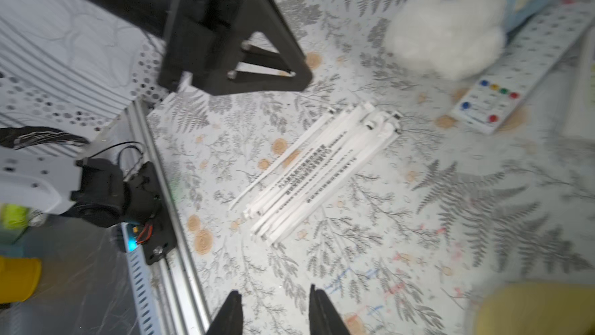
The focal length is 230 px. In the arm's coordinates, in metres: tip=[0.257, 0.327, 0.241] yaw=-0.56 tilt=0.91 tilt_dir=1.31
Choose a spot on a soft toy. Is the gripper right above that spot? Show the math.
Soft toy: pixel (448, 29)
Where the gripper would land: (339, 284)
Error right in the image ≈ 0.151 m
Error up in the image ≈ 0.243 m
Image right, in the arm's axes = (cos(yaw), sin(yaw)) = (cos(-0.56), sin(-0.56)) = (0.847, -0.531)
Image up, in the arm's axes = (-sin(yaw), cos(yaw)) = (0.531, 0.847)
Move = error right × image right + error up × image up = 0.151 × (0.847, -0.531) + 0.243 × (0.531, 0.847) = (0.257, 0.126) m
Target = tip + move = (0.257, 0.327) + (0.257, 0.126) = (0.514, 0.453) m
Distance to move = √(0.257² + 0.126²) = 0.286 m
Lined up (within 0.02 m)? 0.286 ≥ 0.02, so no
